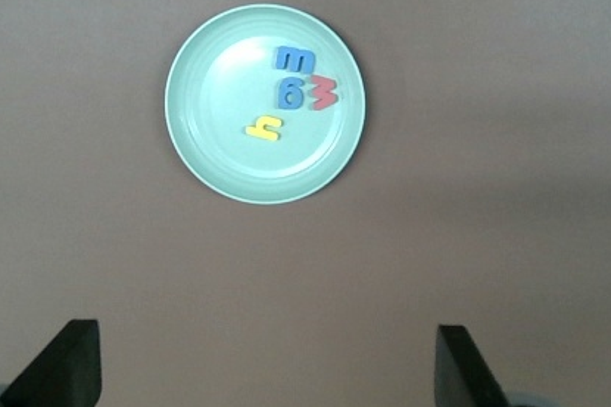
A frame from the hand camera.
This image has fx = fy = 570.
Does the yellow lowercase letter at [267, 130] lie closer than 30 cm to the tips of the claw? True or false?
false
